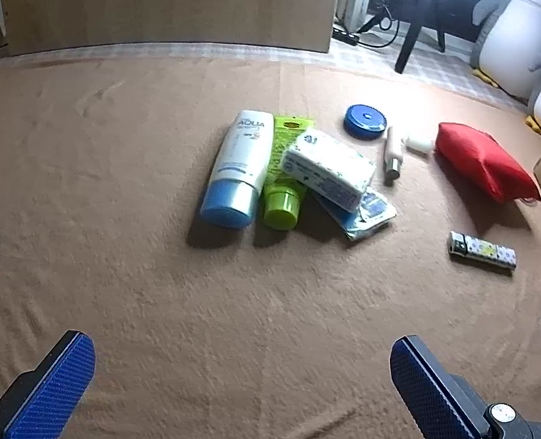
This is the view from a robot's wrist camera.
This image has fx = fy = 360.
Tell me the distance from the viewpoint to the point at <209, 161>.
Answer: 13.6in
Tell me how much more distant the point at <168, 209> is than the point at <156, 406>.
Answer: 3.8in
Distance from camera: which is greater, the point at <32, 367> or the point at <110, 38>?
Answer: the point at <110, 38>
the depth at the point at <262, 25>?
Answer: 18.9in
